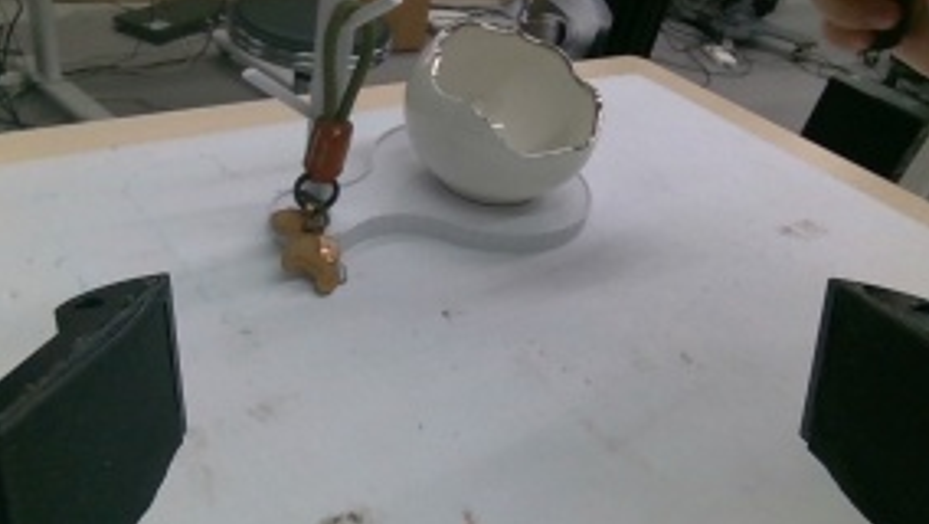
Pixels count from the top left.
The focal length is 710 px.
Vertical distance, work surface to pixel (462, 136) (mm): 73
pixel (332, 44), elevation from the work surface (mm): 130
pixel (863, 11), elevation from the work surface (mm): 198
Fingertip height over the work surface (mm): 191
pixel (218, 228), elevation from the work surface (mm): 0
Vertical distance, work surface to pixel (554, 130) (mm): 60
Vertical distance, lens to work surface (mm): 262
